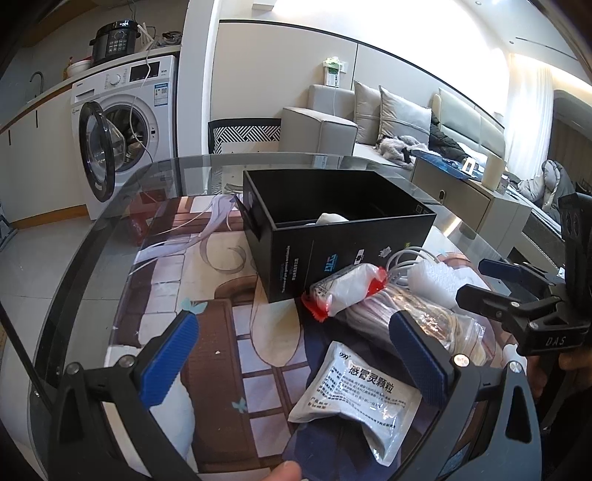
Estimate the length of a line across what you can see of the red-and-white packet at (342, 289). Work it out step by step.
Real span ≈ 5.9 cm
Opposite edges: (307, 309), (382, 267)
Span in the image = √((382 − 307)² + (309 − 267)²) = 86 px
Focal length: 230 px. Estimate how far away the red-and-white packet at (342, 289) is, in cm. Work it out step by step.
Distance from the camera = focal length × real span / span in the image = 230 × 5.9 / 86 = 15.8 cm
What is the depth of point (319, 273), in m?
0.18
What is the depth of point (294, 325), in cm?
17.4
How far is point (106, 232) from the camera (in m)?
0.24
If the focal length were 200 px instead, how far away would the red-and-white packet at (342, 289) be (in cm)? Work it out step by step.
Distance from the camera = focal length × real span / span in the image = 200 × 5.9 / 86 = 13.7 cm
